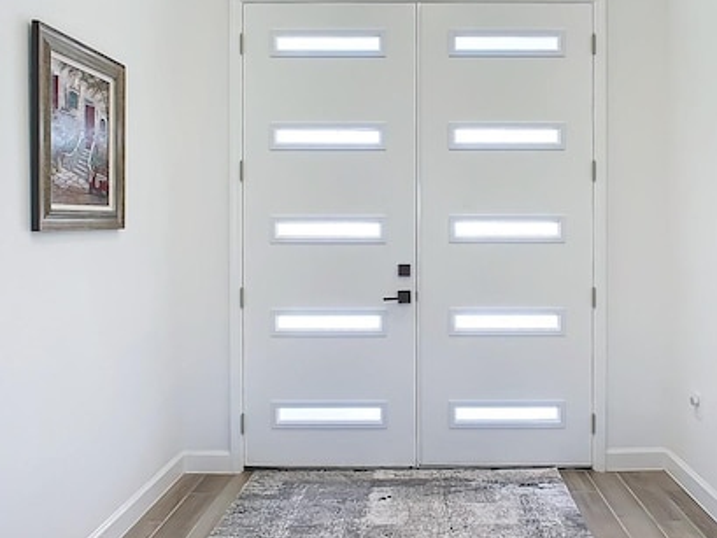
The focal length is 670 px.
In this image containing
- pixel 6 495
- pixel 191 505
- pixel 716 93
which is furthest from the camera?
pixel 191 505

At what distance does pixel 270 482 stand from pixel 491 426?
1.17 meters

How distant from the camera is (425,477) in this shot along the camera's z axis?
11.5ft

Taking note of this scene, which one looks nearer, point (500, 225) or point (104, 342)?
point (104, 342)

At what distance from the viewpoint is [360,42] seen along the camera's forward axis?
11.4 ft

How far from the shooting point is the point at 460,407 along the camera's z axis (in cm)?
359

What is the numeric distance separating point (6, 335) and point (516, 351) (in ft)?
7.70

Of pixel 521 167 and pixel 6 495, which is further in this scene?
pixel 521 167

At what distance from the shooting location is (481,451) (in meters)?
3.59

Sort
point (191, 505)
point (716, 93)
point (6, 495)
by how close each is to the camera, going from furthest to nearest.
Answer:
point (191, 505) → point (716, 93) → point (6, 495)

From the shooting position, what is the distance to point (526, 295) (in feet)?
11.5

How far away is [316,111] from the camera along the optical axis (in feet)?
11.6

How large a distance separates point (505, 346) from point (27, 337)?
7.31 ft

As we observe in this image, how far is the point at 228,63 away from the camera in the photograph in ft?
11.6

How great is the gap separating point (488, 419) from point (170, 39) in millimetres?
2580

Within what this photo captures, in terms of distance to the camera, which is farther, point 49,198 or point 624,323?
point 624,323

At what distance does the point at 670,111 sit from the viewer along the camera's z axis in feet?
10.9

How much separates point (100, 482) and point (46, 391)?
599mm

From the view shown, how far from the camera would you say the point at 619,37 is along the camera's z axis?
3.36m

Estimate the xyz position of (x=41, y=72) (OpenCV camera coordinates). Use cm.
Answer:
(-104, -65, 227)

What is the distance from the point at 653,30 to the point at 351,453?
2.75m

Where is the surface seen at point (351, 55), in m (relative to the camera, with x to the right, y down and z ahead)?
(-0.03, -1.13, 3.48)

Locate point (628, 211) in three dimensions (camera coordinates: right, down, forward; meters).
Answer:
(1.44, -0.31, 3.43)
